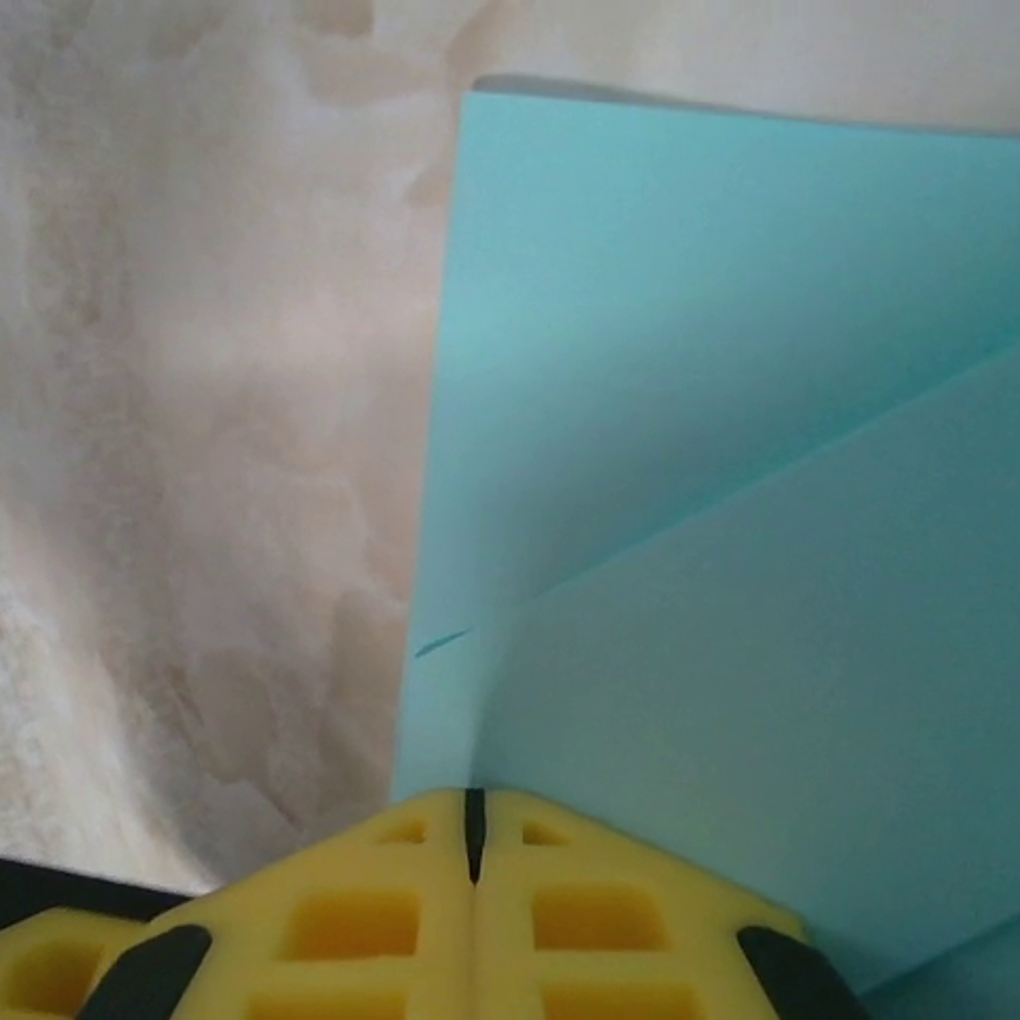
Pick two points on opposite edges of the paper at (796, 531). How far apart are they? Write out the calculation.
Real span ≈ 5.9 cm
Edges: (767, 894), (830, 125)
Span in the image = √((830 − 767)² + (894 − 125)²) = 772 px
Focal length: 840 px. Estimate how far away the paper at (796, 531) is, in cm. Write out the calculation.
Depth = focal length × real span ÷ span in the image = 840 × 5.9 ÷ 772 = 6.4 cm
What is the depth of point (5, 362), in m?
0.193
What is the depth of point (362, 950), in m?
0.073
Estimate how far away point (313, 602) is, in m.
0.114
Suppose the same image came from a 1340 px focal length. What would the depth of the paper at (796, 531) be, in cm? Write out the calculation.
Depth = focal length × real span ÷ span in the image = 1340 × 5.9 ÷ 772 = 10.2 cm
